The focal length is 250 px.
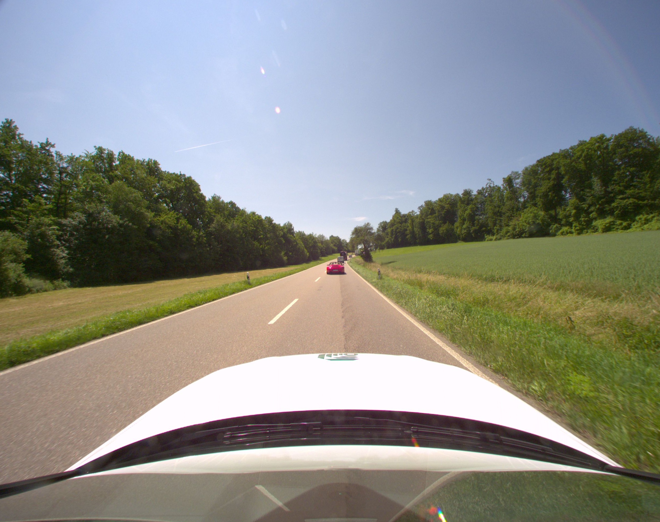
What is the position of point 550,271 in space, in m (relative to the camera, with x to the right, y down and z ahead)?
(12.57, 0.67, 14.35)

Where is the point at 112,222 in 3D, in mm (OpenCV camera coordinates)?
(-34687, -5627, 38579)

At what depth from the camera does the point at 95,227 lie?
36531mm

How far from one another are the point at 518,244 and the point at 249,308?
78.1 m

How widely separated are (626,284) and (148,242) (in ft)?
192

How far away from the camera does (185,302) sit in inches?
358

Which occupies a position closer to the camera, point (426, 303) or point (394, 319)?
point (394, 319)

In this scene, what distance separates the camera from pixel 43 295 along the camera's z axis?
24.1 meters

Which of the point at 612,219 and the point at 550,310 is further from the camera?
the point at 612,219

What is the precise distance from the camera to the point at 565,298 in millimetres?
7641

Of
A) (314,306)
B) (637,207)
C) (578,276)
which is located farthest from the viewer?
(637,207)

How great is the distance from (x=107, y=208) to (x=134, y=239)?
257 inches

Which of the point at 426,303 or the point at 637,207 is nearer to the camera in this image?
the point at 426,303

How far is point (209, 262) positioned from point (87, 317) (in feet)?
166

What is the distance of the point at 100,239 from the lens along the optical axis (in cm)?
3687

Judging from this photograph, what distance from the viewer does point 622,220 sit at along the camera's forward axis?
76.9m

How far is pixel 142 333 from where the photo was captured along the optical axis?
18.6 ft

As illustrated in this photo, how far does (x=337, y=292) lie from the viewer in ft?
38.4

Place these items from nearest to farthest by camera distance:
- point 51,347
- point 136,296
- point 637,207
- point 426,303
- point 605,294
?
point 51,347 → point 426,303 → point 605,294 → point 136,296 → point 637,207

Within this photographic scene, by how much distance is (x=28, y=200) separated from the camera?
36178mm

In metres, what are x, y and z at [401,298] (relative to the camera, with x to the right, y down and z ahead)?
(2.45, 1.40, 9.03)

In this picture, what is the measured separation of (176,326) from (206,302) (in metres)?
3.98

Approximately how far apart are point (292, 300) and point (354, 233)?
59.0 metres
